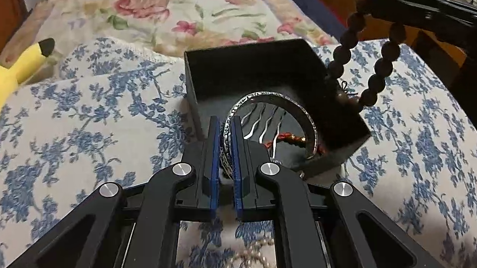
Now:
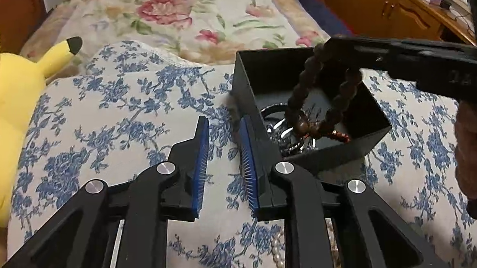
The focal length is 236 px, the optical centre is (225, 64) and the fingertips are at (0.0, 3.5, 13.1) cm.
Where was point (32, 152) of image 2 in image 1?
out of view
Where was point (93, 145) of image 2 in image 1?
[46, 158]
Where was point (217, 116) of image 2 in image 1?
[168, 124]
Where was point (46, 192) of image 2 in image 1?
[7, 206]
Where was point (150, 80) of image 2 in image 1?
[102, 85]
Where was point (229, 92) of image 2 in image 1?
[184, 96]
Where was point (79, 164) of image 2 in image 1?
[33, 178]
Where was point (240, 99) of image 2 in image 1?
[191, 104]
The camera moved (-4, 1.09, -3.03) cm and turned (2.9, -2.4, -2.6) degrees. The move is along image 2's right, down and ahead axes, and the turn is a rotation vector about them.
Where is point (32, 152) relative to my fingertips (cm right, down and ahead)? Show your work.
Match in image 1: out of view, so can't triangulate
Depth ~ 17.4 cm
Right of the camera ~ -20.5 cm
Down from the camera ~ 9.4 cm
From the fingertips = (right, down, depth) - fingertips = (-20.5, 9.4, 17.4) - (0.0, 3.5, 13.1) = (-20.5, 5.9, 4.3) cm
Between the fingers? no
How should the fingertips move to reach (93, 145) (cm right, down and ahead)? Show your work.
Match in image 1: (46, 158)
Lens distortion: too large to triangulate
Depth ~ 19.9 cm
Right of the camera ~ -13.1 cm
Down from the camera ~ 8.1 cm
From the fingertips = (right, down, depth) - fingertips = (-13.1, 8.1, 19.9) - (0.0, 3.5, 13.1) = (-13.1, 4.6, 6.8) cm
Between the fingers? no
